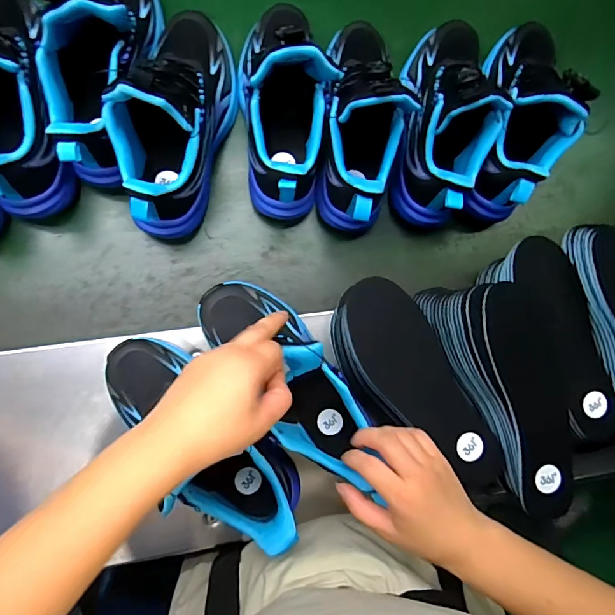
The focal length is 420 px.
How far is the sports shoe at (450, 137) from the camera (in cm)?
46.8
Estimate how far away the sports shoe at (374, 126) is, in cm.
44.8
